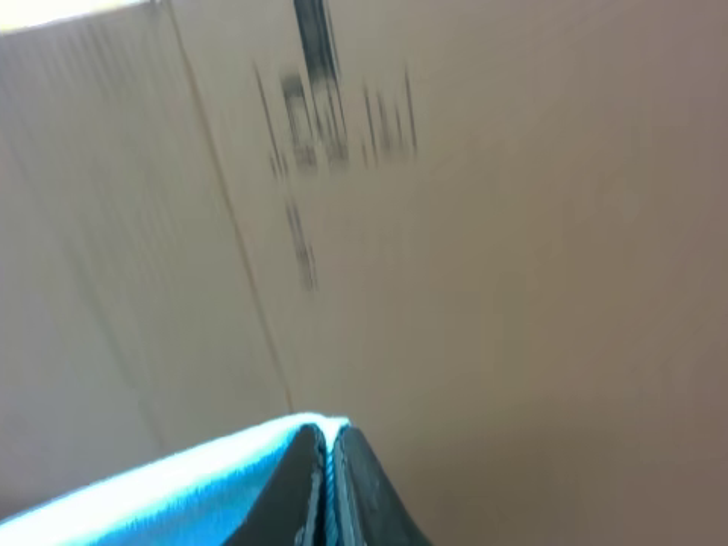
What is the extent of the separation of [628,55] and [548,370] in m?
0.242

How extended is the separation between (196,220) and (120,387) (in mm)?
193

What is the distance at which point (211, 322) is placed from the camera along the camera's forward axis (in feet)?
1.362

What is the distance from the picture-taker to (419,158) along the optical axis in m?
0.353

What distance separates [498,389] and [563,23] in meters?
0.282

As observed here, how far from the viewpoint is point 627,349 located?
409mm

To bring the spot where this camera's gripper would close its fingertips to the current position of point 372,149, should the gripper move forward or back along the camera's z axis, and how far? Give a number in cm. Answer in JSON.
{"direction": "forward", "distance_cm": 25.7}

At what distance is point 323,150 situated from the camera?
35.3 cm

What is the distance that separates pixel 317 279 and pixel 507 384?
0.609ft

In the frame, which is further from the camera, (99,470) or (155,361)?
(99,470)

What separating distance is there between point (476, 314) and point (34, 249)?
1.217ft

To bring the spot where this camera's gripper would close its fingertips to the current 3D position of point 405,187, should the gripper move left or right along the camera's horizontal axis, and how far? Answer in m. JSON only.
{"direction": "right", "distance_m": 0.037}

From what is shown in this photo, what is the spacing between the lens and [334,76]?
13.12 inches

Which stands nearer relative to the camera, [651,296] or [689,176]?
[689,176]

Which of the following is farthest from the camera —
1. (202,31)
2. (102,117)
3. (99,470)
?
(99,470)

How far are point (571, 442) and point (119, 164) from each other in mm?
450

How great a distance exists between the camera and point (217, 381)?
0.441 meters

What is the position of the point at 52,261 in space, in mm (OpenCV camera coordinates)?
(-264, -10, 396)

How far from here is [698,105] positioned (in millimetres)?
330

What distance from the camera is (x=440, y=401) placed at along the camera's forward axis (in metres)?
0.441

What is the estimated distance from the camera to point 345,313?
16.03 inches

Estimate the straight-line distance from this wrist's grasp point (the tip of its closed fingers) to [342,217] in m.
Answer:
0.289

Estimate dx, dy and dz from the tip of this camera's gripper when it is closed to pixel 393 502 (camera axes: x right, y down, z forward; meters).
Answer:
(0.011, -0.005, -0.031)

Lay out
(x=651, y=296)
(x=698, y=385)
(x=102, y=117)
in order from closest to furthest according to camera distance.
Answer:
(x=102, y=117) → (x=651, y=296) → (x=698, y=385)

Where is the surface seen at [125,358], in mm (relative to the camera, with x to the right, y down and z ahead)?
(-219, 79, 436)

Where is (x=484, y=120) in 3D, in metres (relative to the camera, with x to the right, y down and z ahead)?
(0.081, -0.104, 0.341)

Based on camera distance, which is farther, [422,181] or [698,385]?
[698,385]
